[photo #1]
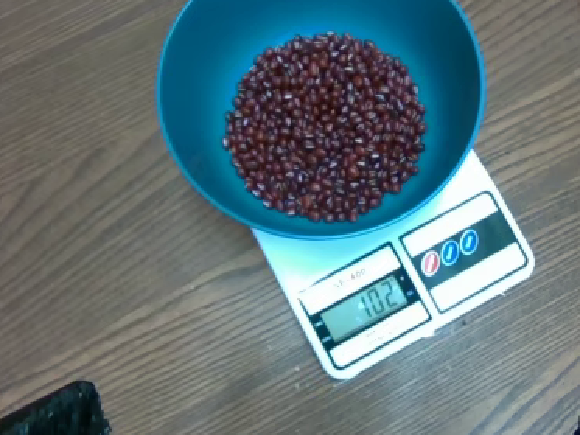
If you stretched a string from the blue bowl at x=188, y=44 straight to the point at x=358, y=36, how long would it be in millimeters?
108
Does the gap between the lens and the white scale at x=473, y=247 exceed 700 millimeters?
no
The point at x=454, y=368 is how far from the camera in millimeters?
312
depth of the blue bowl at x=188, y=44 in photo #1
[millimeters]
287
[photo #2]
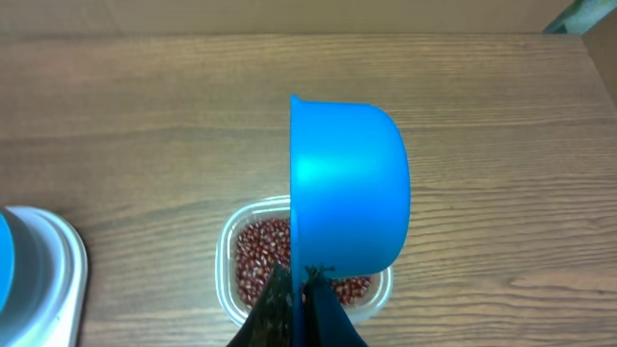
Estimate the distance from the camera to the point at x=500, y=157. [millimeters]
422
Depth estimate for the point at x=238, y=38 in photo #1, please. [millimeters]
315
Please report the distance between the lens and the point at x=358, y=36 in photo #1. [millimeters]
326
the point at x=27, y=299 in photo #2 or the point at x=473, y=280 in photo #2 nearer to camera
point at x=27, y=299 in photo #2
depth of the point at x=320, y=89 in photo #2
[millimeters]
439
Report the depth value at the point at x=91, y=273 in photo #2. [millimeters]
332
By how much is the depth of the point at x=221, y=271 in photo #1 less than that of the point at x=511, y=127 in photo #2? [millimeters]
96
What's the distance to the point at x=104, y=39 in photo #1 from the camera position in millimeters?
400
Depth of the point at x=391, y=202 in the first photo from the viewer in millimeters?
295
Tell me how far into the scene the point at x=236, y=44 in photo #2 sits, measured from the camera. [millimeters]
457
